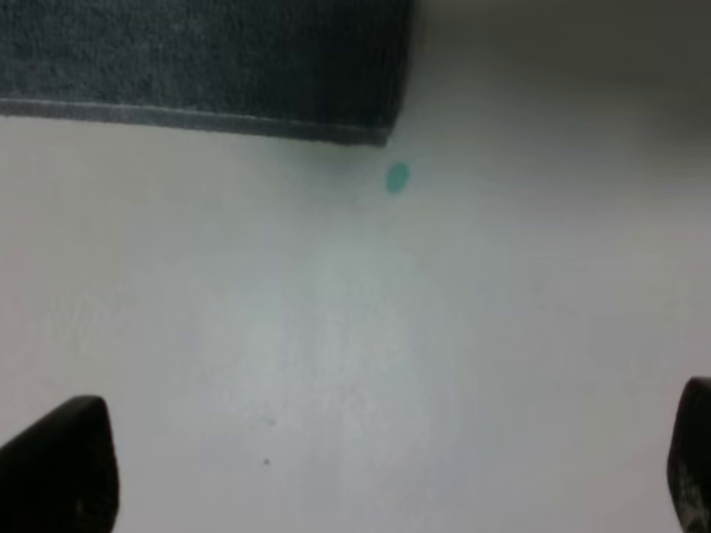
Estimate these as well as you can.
> Can you estimate how far point (x=508, y=80) is from point (x=333, y=244)? (in centimeters) A rough figure will do. Leave out the unit.
7
> What's the depth to point (x=333, y=244)? (in centimeters) A rough figure will do. Leave out the unit.
21
> How far from the camera would you say point (x=8, y=322) is? (in centimeters) A rough figure will do. Leave out the unit.
23
> Point (x=18, y=278) and point (x=317, y=349): distance? (in centimeters) A rough figure will do. Leave out the unit.
10
> How distant is point (x=124, y=334) from point (x=8, y=322)? (in centimeters) A rough figure will do. Leave out the unit.
4
> i need the depth for point (x=124, y=334)
(in centimeters) A rough figure will do. Leave out the unit.
23
